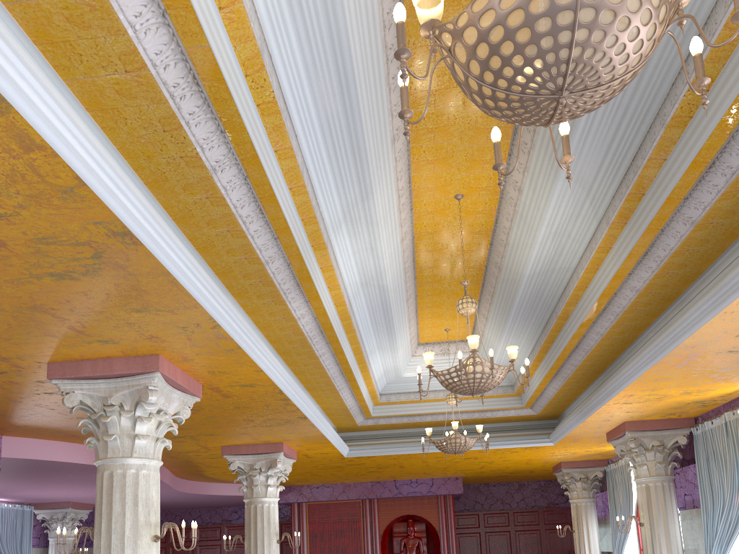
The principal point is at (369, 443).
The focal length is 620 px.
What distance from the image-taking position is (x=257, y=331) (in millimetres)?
6592

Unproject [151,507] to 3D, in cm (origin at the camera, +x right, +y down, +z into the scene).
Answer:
(-202, 60, 574)

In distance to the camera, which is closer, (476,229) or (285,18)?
(285,18)

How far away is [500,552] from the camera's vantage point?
18297 mm

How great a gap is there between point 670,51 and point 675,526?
7.57 meters

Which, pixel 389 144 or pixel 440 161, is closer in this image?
pixel 389 144

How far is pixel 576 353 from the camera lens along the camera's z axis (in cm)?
809

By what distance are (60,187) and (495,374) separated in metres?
3.85

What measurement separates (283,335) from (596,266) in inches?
129

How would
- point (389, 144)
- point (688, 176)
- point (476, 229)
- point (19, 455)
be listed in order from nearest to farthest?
point (688, 176), point (389, 144), point (476, 229), point (19, 455)

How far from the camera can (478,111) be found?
199 inches

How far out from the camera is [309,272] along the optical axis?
549cm

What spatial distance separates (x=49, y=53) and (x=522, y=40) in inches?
89.8

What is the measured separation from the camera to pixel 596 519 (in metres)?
14.5

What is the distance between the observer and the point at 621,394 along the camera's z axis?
308 inches

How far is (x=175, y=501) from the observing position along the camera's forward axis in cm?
1672

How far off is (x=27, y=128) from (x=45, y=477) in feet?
31.0

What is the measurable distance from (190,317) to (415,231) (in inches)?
128

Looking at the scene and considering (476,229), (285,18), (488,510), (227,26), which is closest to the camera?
(227,26)

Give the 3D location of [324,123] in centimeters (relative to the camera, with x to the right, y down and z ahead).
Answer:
(-32, -225, 436)

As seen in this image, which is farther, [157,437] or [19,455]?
[19,455]

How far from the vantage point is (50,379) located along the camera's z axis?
556 centimetres

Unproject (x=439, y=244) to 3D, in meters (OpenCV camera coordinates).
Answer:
(0.82, -2.33, 7.25)
